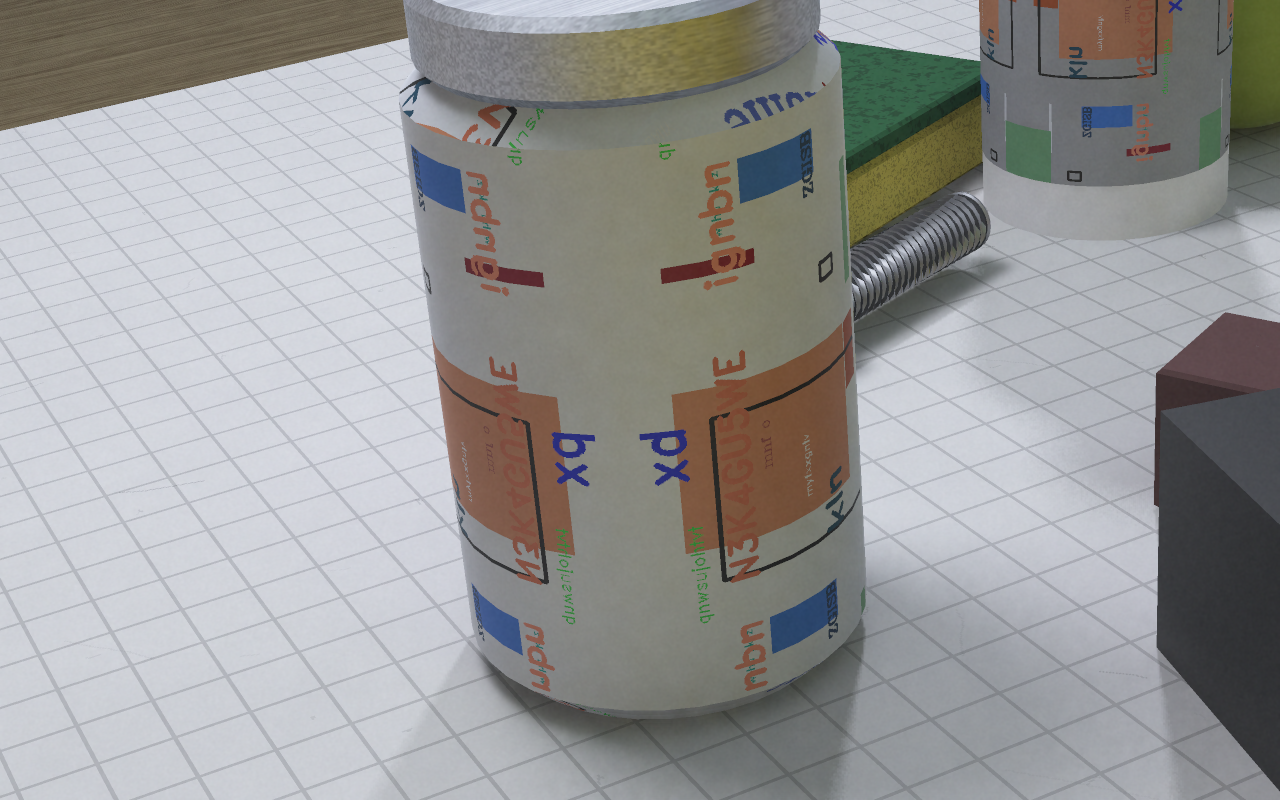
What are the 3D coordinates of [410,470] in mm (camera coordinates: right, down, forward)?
(-51, 16, 504)

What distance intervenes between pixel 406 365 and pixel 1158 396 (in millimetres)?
192

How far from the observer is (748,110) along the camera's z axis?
360 mm

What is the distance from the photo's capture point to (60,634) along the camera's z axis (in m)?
0.454

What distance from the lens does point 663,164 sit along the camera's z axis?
14.01 inches

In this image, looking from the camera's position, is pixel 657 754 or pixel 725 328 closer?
pixel 725 328

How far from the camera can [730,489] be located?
38.4 centimetres

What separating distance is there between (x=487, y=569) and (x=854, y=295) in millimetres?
160

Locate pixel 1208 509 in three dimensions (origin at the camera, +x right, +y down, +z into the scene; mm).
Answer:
(96, 18, 382)

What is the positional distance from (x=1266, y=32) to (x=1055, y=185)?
0.079 m

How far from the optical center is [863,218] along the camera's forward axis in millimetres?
595

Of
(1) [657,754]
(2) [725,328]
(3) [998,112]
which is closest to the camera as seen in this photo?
(2) [725,328]

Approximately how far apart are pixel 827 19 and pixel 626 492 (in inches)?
16.86

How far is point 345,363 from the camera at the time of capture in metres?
0.558

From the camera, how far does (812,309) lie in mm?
382

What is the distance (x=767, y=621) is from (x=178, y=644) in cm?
12.4

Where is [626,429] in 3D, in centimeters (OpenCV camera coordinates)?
(-0.2, 0.5, 37.6)

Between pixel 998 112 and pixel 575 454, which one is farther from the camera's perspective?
pixel 998 112

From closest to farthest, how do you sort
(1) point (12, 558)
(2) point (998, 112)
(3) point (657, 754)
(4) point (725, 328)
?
(4) point (725, 328), (3) point (657, 754), (1) point (12, 558), (2) point (998, 112)

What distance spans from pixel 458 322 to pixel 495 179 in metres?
0.032

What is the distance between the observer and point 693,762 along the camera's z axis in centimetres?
39.6

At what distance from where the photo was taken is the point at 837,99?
1.245 feet

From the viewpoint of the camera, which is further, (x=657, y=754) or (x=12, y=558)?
(x=12, y=558)
